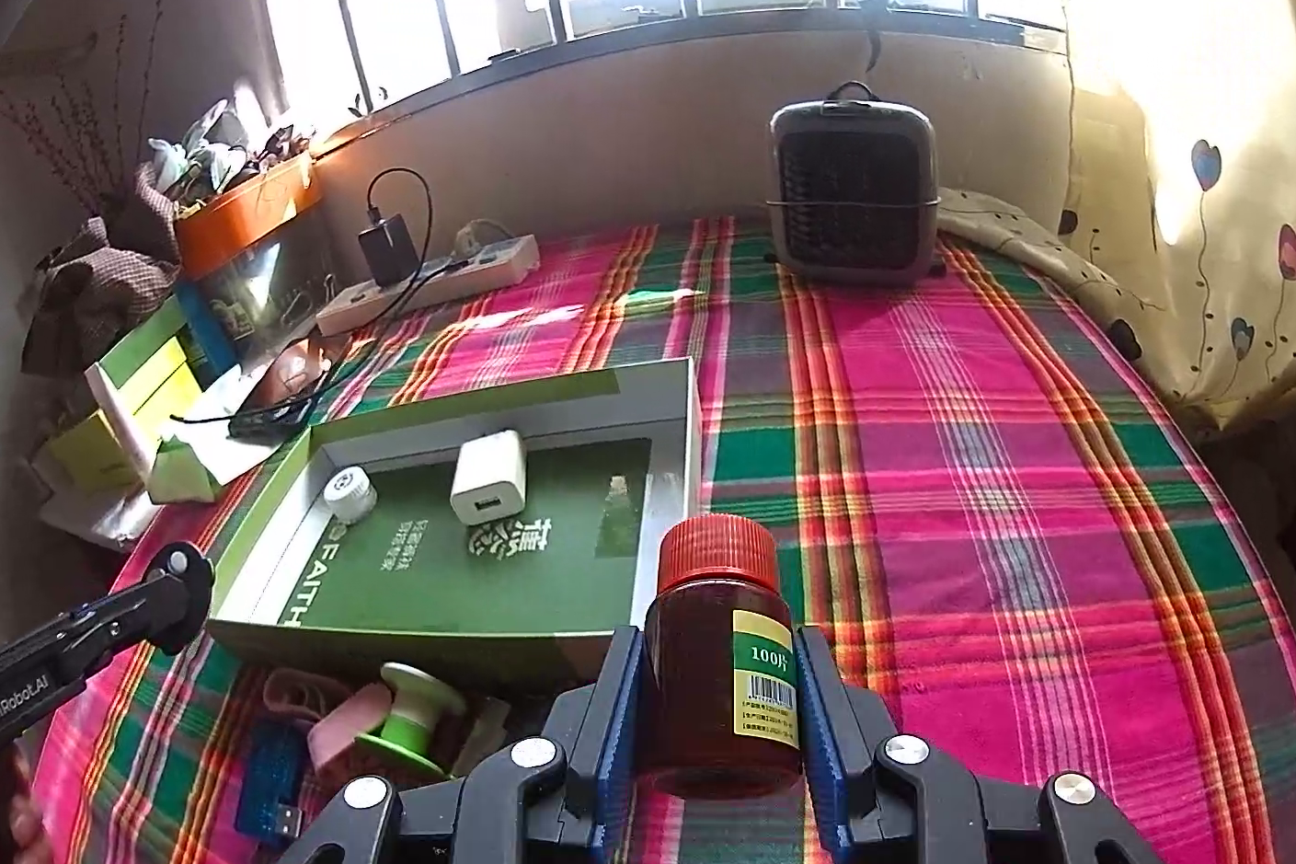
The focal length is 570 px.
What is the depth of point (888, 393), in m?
0.278
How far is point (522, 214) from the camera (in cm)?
56.0
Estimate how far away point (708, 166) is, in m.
0.505
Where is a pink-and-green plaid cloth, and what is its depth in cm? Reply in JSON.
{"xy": [1009, 546], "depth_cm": 20.1}
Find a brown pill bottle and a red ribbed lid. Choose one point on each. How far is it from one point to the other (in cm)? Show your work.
Brown pill bottle: pixel (717, 704), depth ≈ 9.2 cm
Red ribbed lid: pixel (703, 546), depth ≈ 11.7 cm
Gap across the image ≈ 2.5 cm
Depth gap = 11.7 - 9.2 = 2.5 cm
Straight-line distance = √(gap across the image² + depth gap²) = √(2.5² + 2.5²) = 3.5 cm
